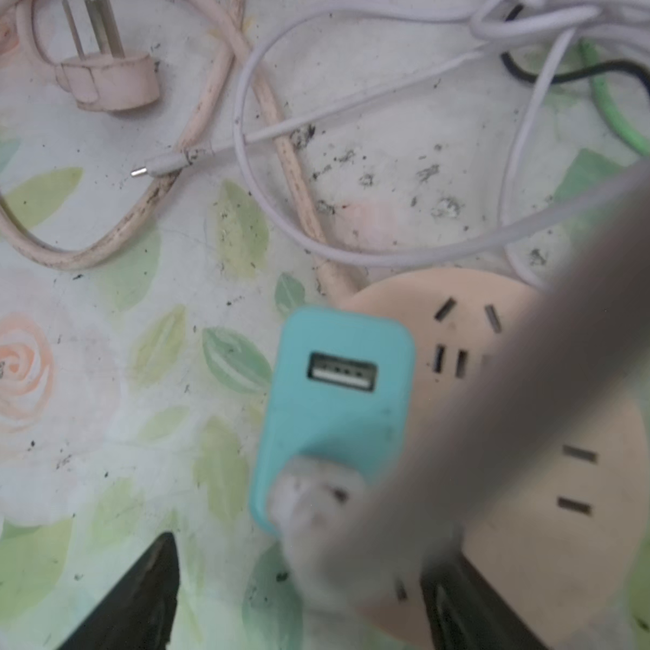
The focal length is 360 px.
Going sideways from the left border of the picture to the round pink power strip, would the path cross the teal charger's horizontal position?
yes

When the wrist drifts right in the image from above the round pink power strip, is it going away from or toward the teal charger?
away from

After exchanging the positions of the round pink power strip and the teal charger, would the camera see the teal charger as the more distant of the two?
yes

